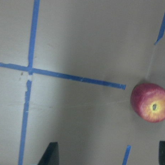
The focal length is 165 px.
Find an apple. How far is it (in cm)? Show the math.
Pixel: (151, 102)
Opposite edges: (140, 116), (162, 87)
Span in pixels = √((162 - 140)² + (116 - 87)²) = 36 px
True span ≈ 6.6 cm
Distance from the camera = focal length · true span / span in pixels = 165 · 6.6 / 36 = 30.2 cm
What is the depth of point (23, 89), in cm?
33.6
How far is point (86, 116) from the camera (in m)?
0.36
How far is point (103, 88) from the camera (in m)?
0.35
